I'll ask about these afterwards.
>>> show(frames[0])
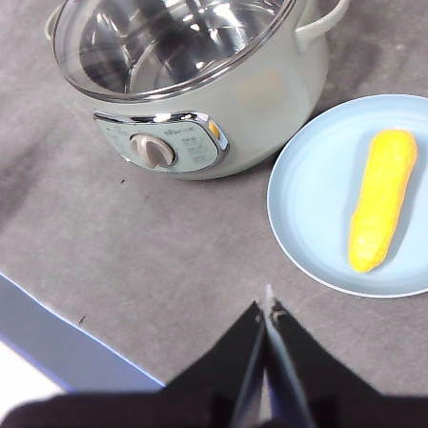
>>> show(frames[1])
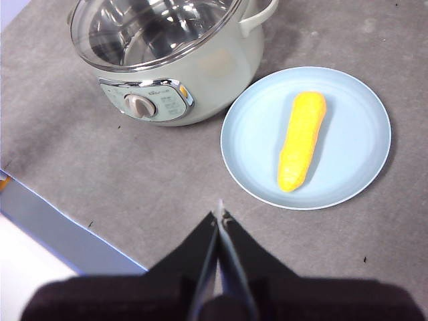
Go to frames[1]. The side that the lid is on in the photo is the left.
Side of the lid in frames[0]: left.
